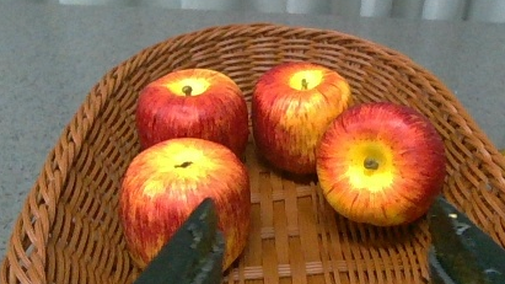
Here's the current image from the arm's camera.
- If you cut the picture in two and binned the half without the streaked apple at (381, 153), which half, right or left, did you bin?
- Left
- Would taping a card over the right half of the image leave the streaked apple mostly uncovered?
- No
